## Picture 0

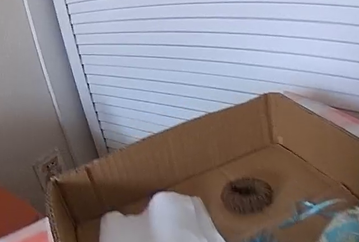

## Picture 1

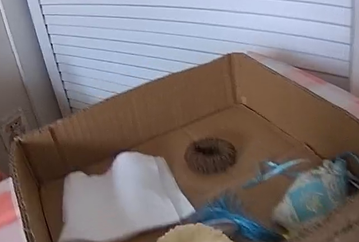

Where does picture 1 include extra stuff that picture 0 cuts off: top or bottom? Bottom.
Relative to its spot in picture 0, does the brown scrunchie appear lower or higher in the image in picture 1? Higher.
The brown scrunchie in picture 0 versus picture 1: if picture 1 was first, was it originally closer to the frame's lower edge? No.
